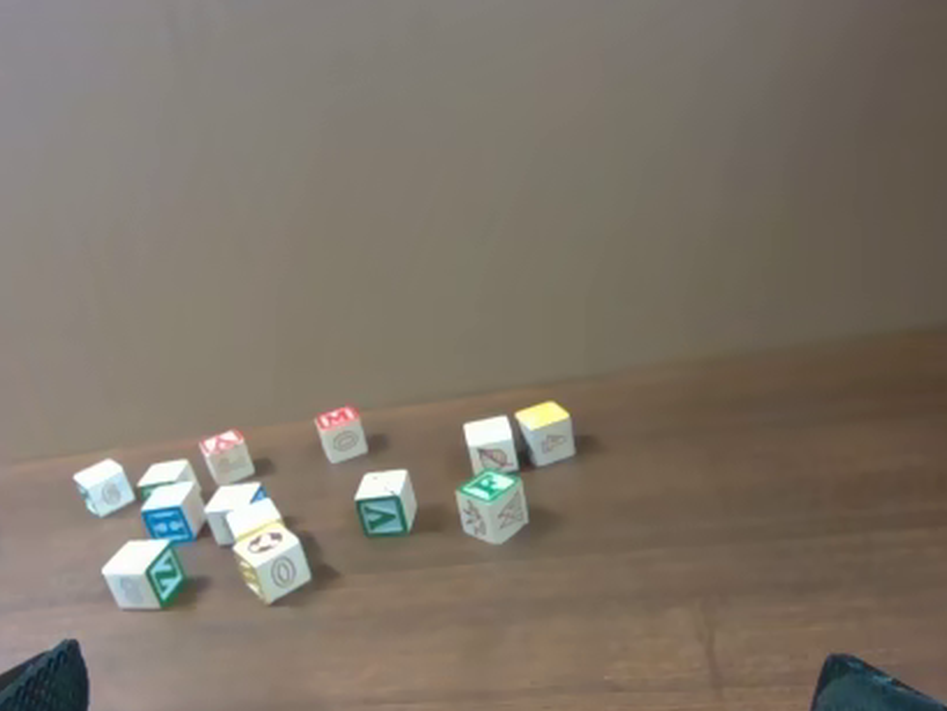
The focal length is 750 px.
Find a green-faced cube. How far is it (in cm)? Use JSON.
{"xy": [149, 573], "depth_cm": 43.7}
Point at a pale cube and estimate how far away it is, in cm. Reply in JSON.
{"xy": [272, 559], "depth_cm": 41.9}
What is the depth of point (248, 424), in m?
0.672
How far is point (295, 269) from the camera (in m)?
0.602
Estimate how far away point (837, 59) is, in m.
0.502
